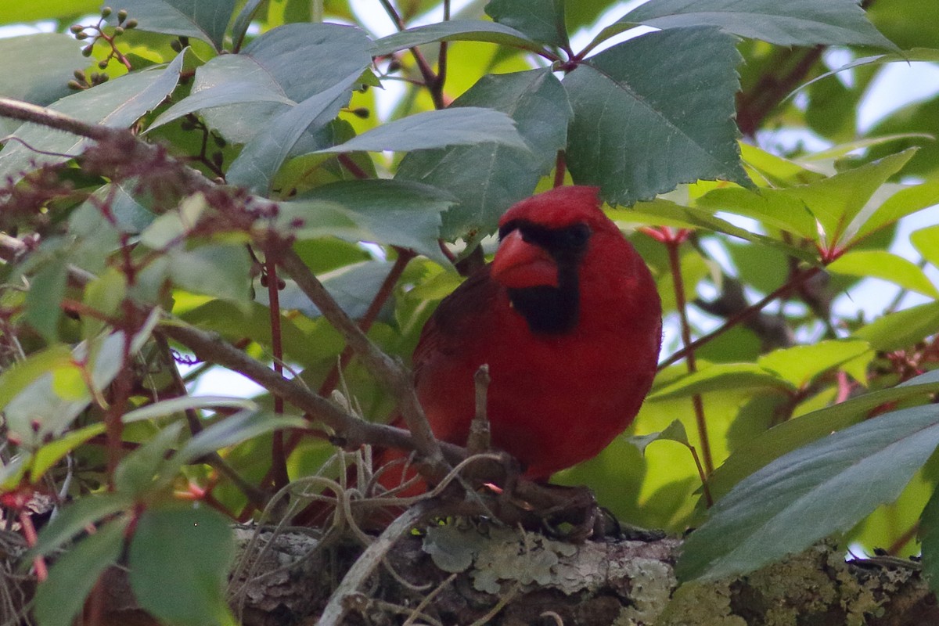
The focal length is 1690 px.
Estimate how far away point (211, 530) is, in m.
0.391
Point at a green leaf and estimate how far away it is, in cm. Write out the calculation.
Location: (437, 131)
Endpoints: (319, 150), (515, 126)
Span in the image = sqrt((515 - 319)^2 + (150 - 126)^2) = 197 px
Actual span ≈ 5.7 cm
Depth = focal length * actual span / span in the image = 1690 * 5.7 / 197 = 48.9 cm
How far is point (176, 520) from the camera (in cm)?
39.3
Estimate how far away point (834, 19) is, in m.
0.567
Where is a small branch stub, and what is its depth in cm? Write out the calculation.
Location: (480, 414)
Endpoints: (477, 453), (483, 364)
Span in the image = sqrt((483 - 477)^2 + (453 - 364)^2) = 89 px
Actual span ≈ 2.9 cm
Depth = focal length * actual span / span in the image = 1690 * 2.9 / 89 = 55.1 cm
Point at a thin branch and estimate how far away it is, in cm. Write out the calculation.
Location: (371, 361)
Endpoints: (286, 248), (446, 469)
Span in the image = sqrt((446 - 286)^2 + (469 - 248)^2) = 273 px
Actual span ≈ 8.0 cm
Depth = focal length * actual span / span in the image = 1690 * 8.0 / 273 = 49.5 cm
